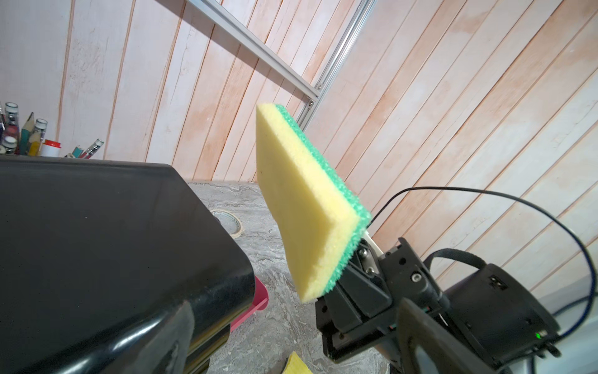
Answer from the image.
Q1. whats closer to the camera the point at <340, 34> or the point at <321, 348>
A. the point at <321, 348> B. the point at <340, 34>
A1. A

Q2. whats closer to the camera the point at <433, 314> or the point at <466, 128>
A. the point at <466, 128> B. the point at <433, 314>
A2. B

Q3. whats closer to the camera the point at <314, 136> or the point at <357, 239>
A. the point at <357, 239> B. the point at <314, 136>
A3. A

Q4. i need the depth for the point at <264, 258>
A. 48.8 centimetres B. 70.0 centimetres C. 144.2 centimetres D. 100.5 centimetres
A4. A

